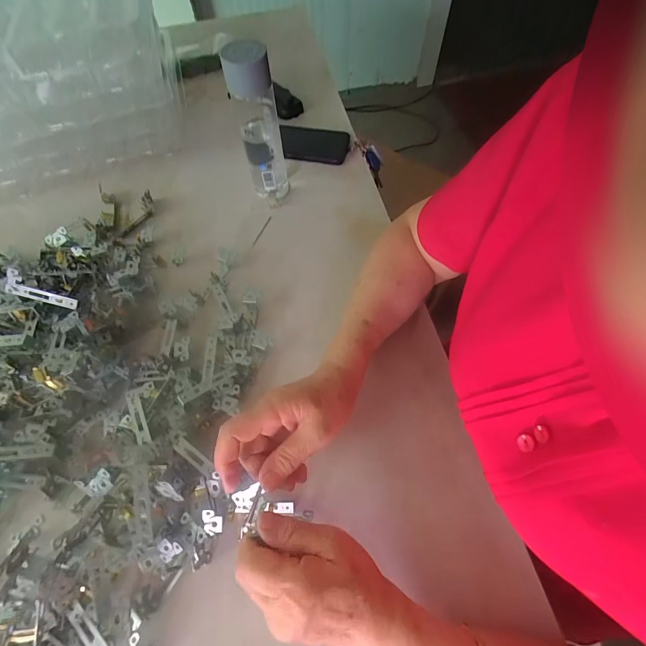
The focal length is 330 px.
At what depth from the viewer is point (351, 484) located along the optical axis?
0.360m

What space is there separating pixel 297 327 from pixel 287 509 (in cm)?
22.0

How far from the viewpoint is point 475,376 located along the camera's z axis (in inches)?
10.73

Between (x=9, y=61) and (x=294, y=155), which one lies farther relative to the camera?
(x=294, y=155)

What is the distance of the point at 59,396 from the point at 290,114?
1.982 ft

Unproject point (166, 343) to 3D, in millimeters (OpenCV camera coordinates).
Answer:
(-199, 27, 425)

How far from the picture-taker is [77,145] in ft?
1.767

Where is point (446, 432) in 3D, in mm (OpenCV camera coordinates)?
(139, 124, 376)

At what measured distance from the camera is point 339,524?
0.343 meters

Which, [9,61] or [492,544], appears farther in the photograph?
[9,61]

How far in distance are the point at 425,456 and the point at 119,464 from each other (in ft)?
1.052

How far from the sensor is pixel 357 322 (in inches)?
14.24

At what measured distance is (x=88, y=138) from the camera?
0.534 meters

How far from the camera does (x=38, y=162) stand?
0.544 metres

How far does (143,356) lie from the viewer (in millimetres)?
431

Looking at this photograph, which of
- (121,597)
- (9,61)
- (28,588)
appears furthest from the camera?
(9,61)

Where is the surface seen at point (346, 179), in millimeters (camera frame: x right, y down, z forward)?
(40, -249, 579)

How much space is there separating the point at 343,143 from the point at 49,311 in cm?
55.6

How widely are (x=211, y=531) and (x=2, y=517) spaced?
0.247m

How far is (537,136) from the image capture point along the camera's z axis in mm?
218

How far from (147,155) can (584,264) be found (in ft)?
2.109

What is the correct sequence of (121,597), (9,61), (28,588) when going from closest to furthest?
1. (28,588)
2. (121,597)
3. (9,61)

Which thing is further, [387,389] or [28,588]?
[387,389]
